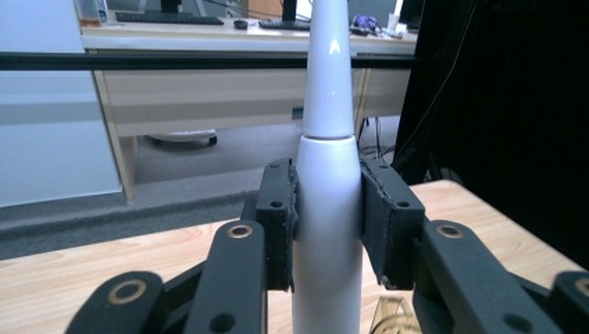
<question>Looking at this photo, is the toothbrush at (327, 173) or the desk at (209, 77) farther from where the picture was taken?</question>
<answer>desk</answer>
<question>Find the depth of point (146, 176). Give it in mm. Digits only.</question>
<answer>1497</answer>
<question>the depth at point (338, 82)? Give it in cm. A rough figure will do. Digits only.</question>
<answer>9</answer>
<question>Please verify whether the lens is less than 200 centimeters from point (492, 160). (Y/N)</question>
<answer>Y.</answer>
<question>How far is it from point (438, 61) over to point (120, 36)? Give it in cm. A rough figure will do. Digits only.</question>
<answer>120</answer>
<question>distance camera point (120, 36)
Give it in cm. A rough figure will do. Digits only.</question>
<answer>100</answer>
